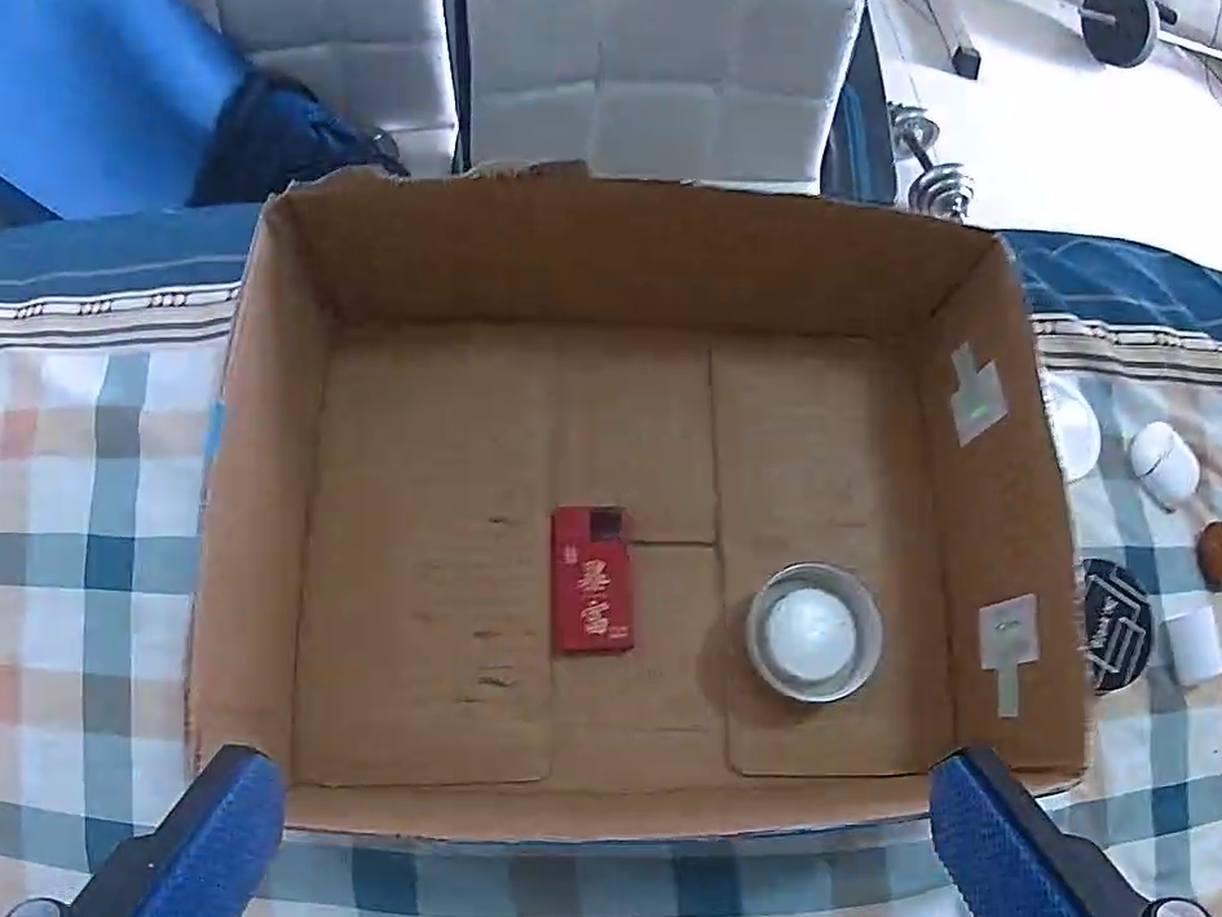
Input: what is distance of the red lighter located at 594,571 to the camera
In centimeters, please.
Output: 37.4 cm.
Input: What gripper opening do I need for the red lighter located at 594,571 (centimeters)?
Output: 3.7 cm.
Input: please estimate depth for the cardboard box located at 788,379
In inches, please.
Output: 16.5 in.
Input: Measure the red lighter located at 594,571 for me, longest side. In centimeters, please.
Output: 6.9 cm.
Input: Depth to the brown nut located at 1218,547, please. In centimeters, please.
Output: 39.8 cm.
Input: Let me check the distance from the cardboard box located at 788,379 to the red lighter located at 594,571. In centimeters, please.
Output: 15.2 cm.
